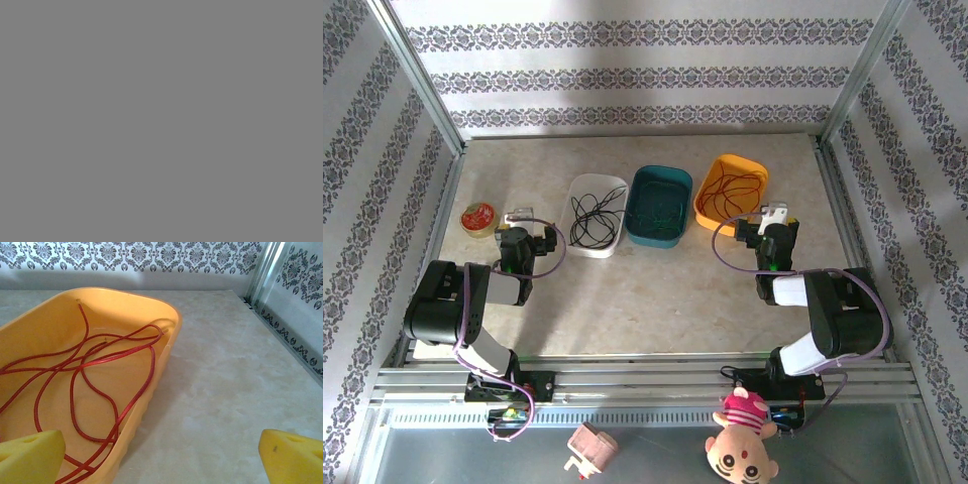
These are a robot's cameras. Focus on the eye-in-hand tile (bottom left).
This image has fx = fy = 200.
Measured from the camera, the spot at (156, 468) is 17.1 cm away.
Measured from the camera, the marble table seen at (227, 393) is 23.7 cm away.
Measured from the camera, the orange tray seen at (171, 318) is 24.7 cm away.
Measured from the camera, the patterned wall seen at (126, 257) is 39.5 cm away.
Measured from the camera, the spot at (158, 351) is 26.9 cm away.
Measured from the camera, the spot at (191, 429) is 20.0 cm away.
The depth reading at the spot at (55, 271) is 39.3 cm.
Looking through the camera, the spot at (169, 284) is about 44.5 cm away.
